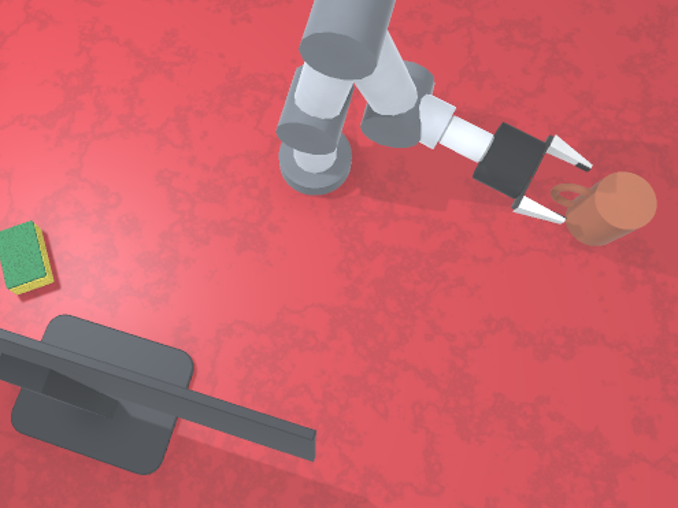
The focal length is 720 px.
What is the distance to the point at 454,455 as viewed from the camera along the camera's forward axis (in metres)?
0.963

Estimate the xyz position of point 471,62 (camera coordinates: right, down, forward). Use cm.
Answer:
(20.5, -29.9, 114.6)

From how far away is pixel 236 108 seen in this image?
1110 mm

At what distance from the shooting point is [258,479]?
0.943m

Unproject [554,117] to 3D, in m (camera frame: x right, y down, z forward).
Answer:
(0.319, -0.206, 1.120)

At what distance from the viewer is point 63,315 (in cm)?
98.9

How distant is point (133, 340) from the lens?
0.982 meters

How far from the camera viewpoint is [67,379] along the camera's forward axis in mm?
753

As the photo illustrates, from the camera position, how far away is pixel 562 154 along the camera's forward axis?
97.8 centimetres

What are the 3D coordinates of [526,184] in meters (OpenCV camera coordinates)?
(0.240, -0.091, 0.965)

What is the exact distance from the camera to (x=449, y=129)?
960 millimetres

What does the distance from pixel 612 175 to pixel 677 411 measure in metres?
0.318

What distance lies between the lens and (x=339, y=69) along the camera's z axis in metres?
0.746
